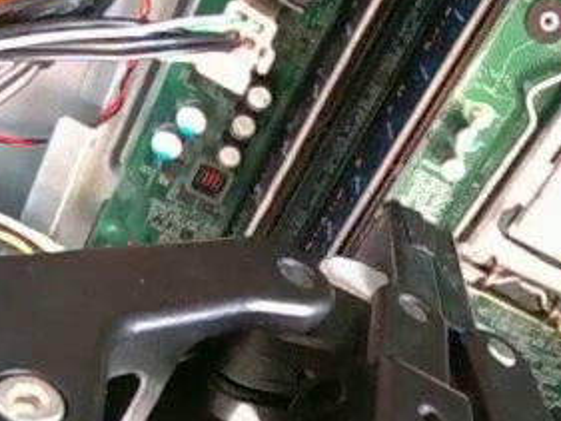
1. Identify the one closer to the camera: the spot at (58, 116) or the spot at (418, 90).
The spot at (418, 90)
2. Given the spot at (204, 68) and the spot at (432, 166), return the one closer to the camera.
The spot at (204, 68)
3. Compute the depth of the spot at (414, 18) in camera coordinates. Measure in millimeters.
202 millimetres
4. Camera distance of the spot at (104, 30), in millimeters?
163 millimetres
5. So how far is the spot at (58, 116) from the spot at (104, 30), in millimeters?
82 millimetres
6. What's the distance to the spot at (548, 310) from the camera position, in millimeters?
237 millimetres
